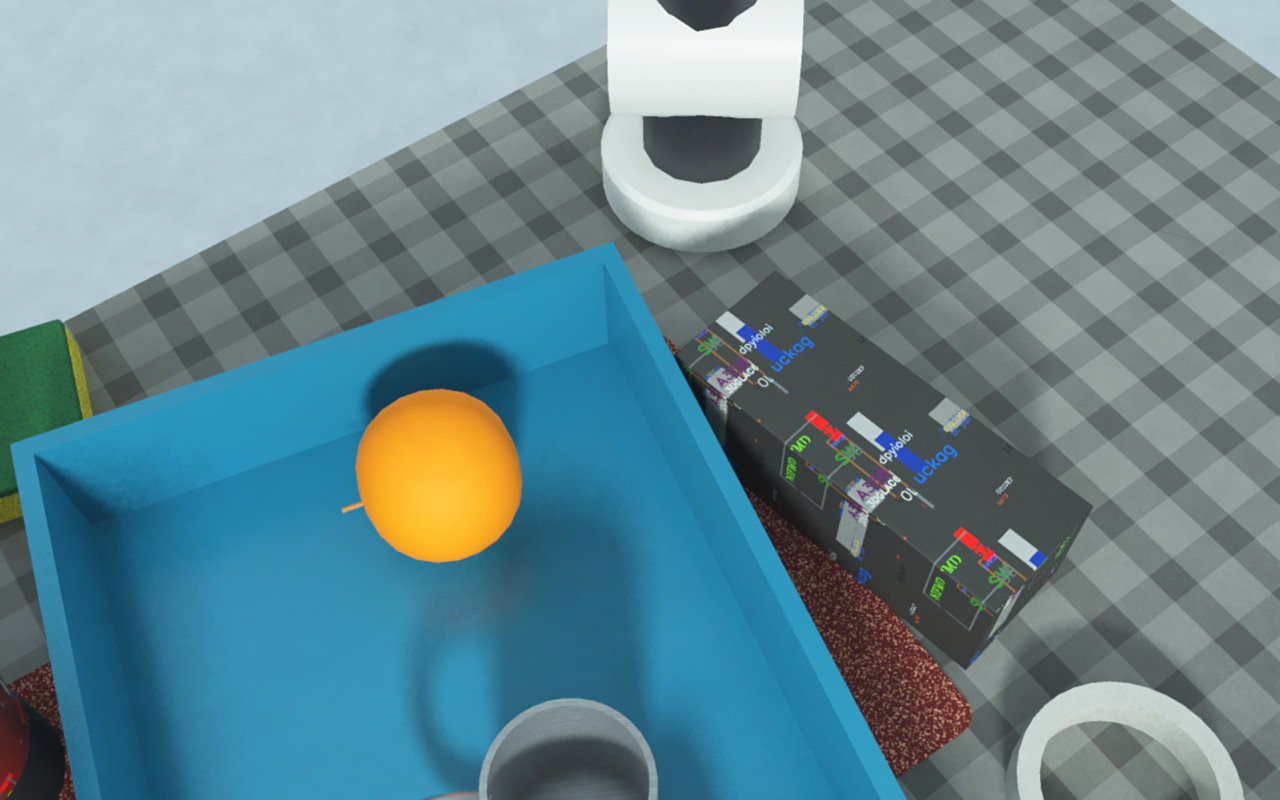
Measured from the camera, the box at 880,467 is 60.2 cm away.
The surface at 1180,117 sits 81.0 cm from the camera.
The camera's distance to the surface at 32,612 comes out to 64.8 cm.
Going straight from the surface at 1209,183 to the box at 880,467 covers 32.9 cm.
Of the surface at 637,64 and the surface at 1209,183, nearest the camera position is the surface at 637,64.
